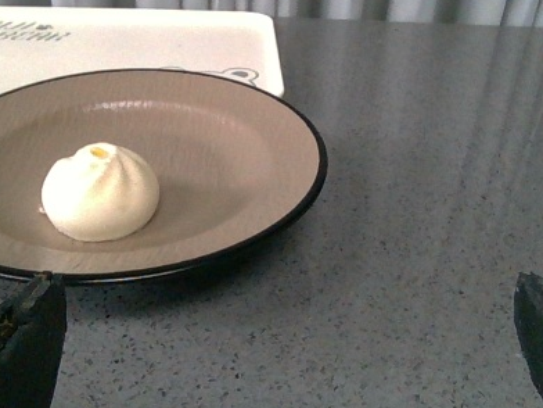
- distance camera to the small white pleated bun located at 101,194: 0.256 m
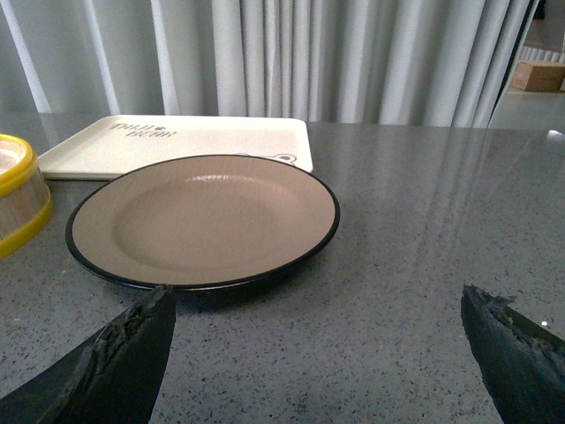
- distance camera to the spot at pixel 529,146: 0.619 m
